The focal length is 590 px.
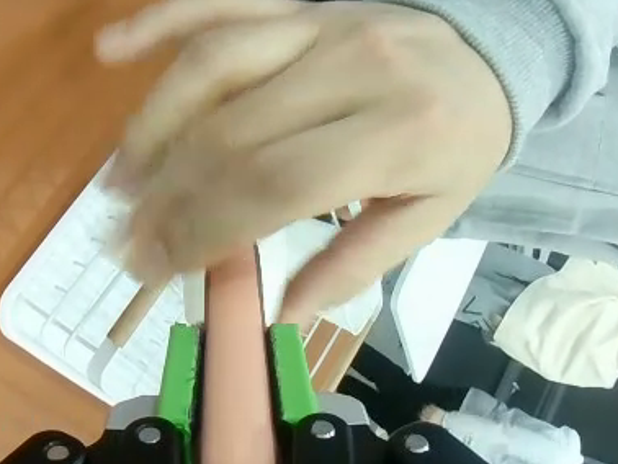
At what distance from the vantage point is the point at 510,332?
2186mm

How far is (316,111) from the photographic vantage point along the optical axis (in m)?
0.186

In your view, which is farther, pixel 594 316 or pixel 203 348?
pixel 594 316

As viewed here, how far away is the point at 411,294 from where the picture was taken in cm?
125.6

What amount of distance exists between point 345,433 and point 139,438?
3.8cm

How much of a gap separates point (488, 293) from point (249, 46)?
2328 mm

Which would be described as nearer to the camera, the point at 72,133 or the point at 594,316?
the point at 72,133

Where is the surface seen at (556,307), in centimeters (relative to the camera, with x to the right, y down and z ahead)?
(97.0, 29.9, 217.0)

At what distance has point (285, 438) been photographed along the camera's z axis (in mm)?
115

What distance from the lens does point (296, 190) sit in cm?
17.8

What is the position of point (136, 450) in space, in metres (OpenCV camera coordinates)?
(-0.030, 0.040, 0.098)

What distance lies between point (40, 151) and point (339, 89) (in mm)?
328

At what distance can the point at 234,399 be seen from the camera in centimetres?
12.1

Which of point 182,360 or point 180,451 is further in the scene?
point 182,360

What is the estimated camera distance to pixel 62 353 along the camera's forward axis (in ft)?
1.441

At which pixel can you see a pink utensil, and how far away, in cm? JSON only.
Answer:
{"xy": [239, 407], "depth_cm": 12.0}

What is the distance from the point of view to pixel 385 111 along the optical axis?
0.186m

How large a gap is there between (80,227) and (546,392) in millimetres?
5204
